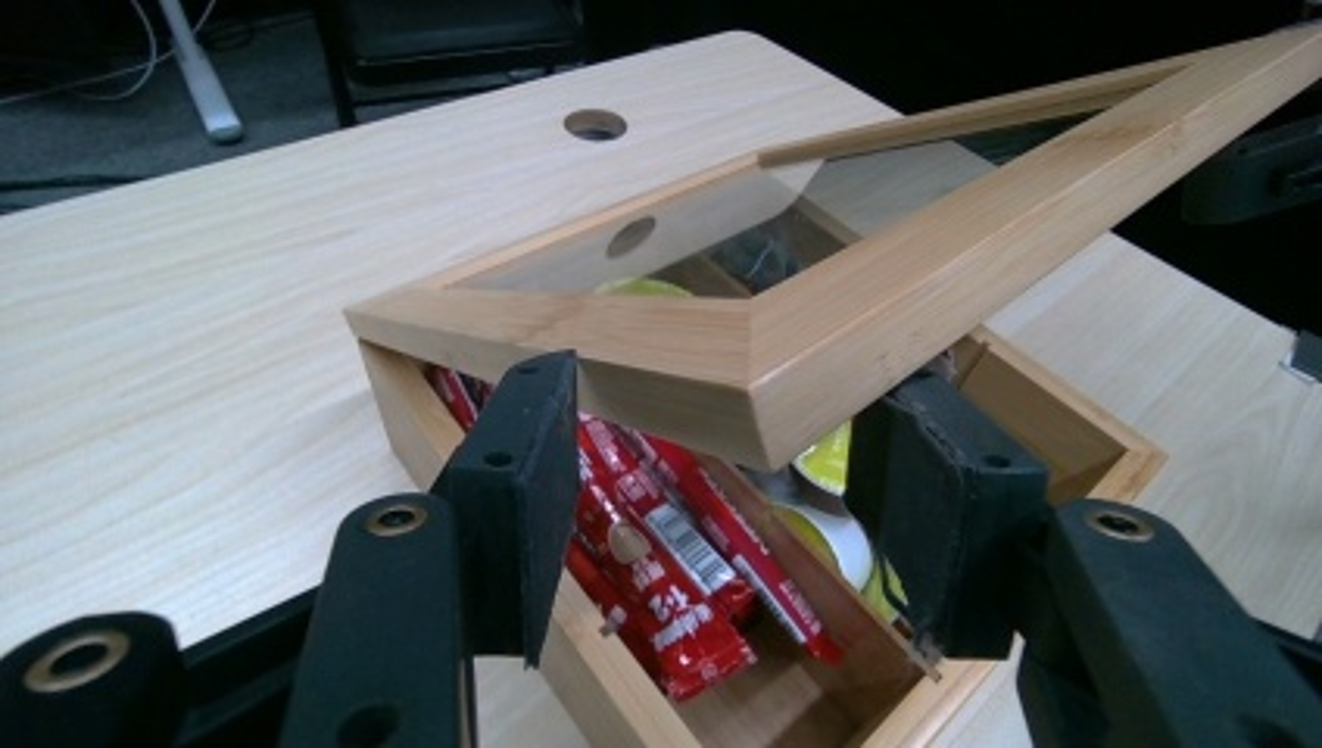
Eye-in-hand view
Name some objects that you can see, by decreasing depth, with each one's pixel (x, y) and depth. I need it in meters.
red stick packet: [447, 384]; 0.262 m
yellow coffee capsule: [824, 462]; 0.238 m
wooden box: [880, 693]; 0.220 m
red stick packet: [622, 615]; 0.212 m

